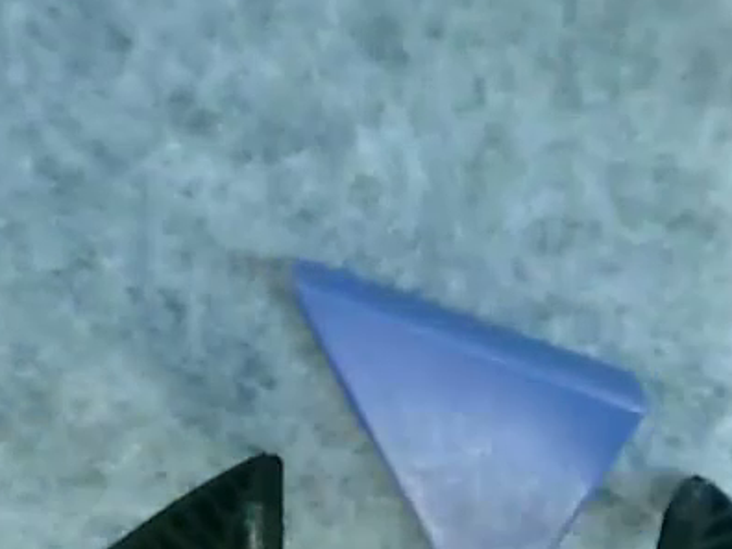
point (250, 488) z-depth = 11.1 centimetres
the carpet at (0, 65) depth estimate = 10.1 centimetres
depth of point (36, 19) = 9.8 centimetres
distance camera to the blue triangle at (481, 405) = 10.9 centimetres
depth reading for point (431, 487) = 11.5 centimetres
the carpet at (0, 65)–point (17, 413) distance = 5.2 centimetres
point (564, 280) camera range = 10.9 centimetres
